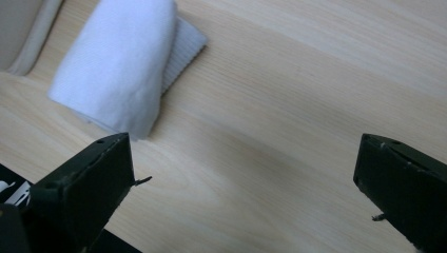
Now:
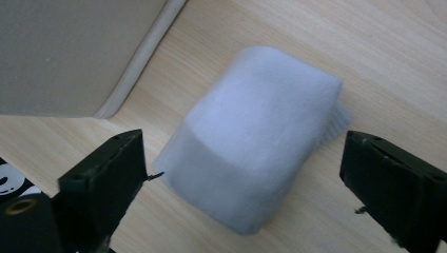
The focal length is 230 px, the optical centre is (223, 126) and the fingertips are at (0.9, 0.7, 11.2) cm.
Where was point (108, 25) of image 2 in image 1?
out of view
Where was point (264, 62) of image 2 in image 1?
out of view
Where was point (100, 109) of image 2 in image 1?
[12, 64]
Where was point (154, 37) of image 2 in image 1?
[53, 1]
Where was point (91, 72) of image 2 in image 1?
out of view
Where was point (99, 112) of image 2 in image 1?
[12, 67]
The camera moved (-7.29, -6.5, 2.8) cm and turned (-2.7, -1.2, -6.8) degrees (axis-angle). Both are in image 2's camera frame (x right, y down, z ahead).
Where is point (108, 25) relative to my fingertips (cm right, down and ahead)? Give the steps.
In image 1: out of view, so can't triangulate
Depth ≈ 11.8 cm
Right of the camera = (x − centre x) × depth / focal length = (108 − 223) × 11.8 / 230 = -5.9 cm
Down from the camera = (y − centre y) × depth / focal length = (25 − 126) × 11.8 / 230 = -5.2 cm
Offset = (right, down, depth) − fingertips = (-5.9, -5.2, 11.8) − (0.9, 0.7, 11.2) = (-6.8, -5.9, 0.6) cm
Between the fingers? no
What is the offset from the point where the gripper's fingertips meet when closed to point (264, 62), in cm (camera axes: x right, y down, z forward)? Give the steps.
In image 1: out of view, so can't triangulate
Depth ≈ 11.9 cm
Right of the camera = (x − centre x) × depth / focal length = (264 − 223) × 11.9 / 230 = 2.1 cm
Down from the camera = (y − centre y) × depth / focal length = (62 − 126) × 11.9 / 230 = -3.3 cm
Offset = (right, down, depth) − fingertips = (2.1, -3.3, 11.9) − (0.9, 0.7, 11.2) = (1.2, -4.0, 0.7) cm
Between the fingers? no
